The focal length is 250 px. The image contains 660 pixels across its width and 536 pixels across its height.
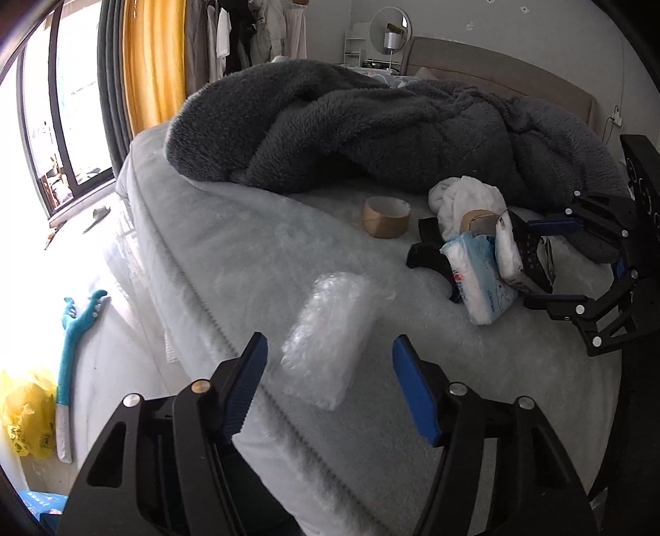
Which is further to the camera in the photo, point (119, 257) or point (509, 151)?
point (119, 257)

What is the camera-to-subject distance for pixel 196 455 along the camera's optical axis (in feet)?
0.141

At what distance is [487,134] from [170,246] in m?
0.403

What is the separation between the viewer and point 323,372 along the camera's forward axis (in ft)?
0.346

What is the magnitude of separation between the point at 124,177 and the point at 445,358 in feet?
4.040

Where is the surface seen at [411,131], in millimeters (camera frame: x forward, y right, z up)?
(234, 91, 154)

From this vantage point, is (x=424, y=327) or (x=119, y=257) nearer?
(x=424, y=327)

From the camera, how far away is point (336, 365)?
0.353 ft

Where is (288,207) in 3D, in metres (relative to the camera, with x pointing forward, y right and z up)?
(0.229, -0.036, 0.061)

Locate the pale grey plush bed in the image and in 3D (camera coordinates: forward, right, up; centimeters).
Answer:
(231,248), at (19.8, -7.9, 2.1)

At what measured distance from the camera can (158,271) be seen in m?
0.215

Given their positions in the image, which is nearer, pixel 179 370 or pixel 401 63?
pixel 179 370

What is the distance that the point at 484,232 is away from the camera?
17.5cm

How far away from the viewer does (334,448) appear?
100 mm

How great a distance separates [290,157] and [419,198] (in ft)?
0.537

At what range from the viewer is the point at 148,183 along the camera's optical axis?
1.086 feet

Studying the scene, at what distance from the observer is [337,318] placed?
0.115m

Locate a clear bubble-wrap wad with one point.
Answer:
(330, 338)
